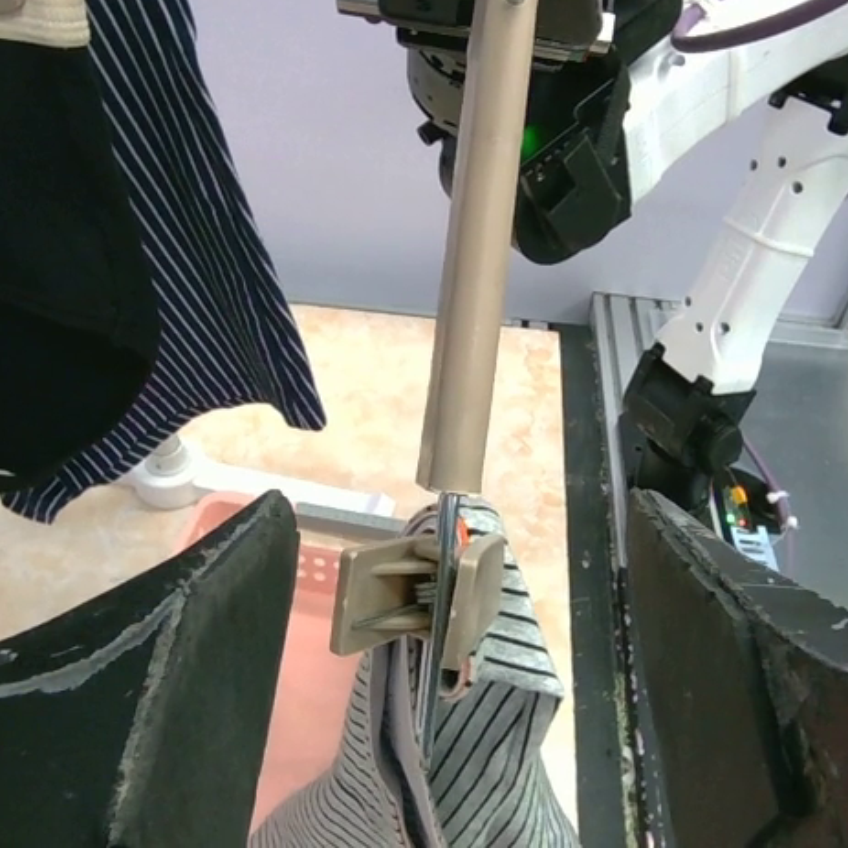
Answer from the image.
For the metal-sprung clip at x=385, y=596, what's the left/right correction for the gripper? My estimate is 0.5 inches to the left.
